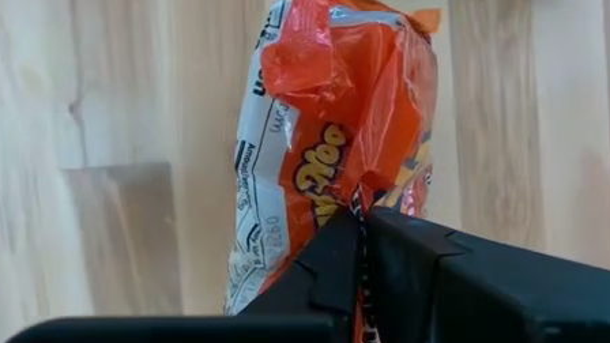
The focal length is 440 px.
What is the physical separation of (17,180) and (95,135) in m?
0.034

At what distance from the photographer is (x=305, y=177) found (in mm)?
108

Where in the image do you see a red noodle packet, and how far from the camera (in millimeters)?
(341, 80), 105 millimeters

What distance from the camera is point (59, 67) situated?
175 millimetres

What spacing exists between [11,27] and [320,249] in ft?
0.539

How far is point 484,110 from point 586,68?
0.214 feet

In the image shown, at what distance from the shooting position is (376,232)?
89 millimetres

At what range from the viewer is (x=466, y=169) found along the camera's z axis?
0.212 meters

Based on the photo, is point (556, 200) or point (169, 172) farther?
point (556, 200)

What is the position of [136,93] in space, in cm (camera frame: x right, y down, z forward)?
(-6.9, -3.2, 18.1)

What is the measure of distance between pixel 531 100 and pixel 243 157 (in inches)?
6.73

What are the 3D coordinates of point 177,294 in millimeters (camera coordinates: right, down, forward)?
(-53, 51, 188)

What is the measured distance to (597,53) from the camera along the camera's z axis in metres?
0.225

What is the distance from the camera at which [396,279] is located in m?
0.076

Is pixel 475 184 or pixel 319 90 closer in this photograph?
pixel 319 90

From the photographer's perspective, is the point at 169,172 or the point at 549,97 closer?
the point at 169,172

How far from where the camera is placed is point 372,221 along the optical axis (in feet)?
0.309

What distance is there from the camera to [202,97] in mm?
187
